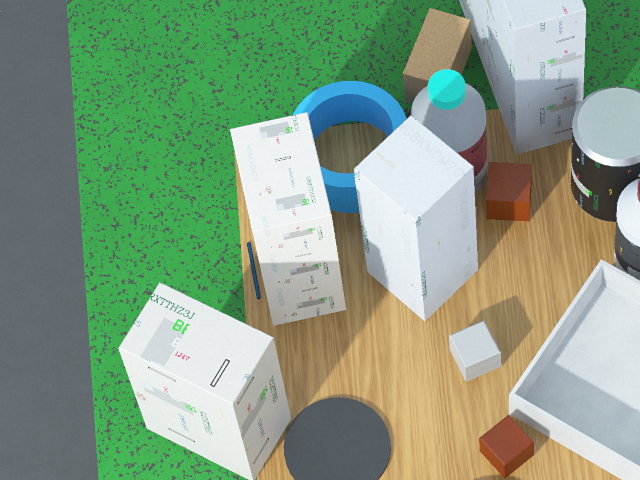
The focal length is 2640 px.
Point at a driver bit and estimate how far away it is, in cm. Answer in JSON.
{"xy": [253, 270], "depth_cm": 221.6}
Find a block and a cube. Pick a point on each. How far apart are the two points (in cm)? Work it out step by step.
Block: pixel (509, 191), depth ≈ 219.4 cm
Cube: pixel (506, 446), depth ≈ 210.0 cm
Gap in the image plane ≈ 20.5 cm
Depth gap = 219.4 - 210.0 = 9.4 cm
Total distance = √(gap in the image plane² + depth gap²) = √(20.5² + 9.4²) = 22.6 cm
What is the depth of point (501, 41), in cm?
214.3
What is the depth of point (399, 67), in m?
2.295
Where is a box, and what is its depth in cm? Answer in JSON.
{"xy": [206, 381], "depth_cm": 199.6}
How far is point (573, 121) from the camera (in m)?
2.138
